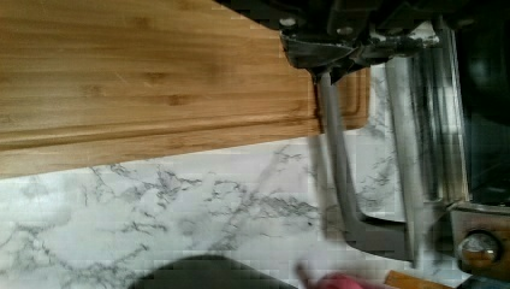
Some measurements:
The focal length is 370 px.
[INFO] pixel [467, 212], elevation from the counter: 52 mm.
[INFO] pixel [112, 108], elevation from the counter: 16 mm.
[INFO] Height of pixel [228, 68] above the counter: 17 mm.
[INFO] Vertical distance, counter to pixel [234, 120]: 17 mm.
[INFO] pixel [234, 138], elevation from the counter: 17 mm.
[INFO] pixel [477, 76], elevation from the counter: 69 mm.
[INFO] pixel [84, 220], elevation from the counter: 0 mm.
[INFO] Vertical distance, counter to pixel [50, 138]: 16 mm.
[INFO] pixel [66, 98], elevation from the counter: 16 mm.
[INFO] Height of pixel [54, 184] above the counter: 0 mm.
